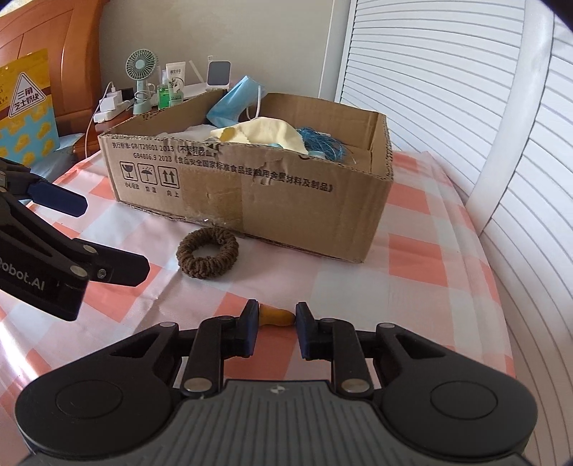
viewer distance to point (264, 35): 0.71 m.
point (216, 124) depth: 0.33 m.
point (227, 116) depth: 0.35 m.
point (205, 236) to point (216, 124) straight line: 0.21 m.
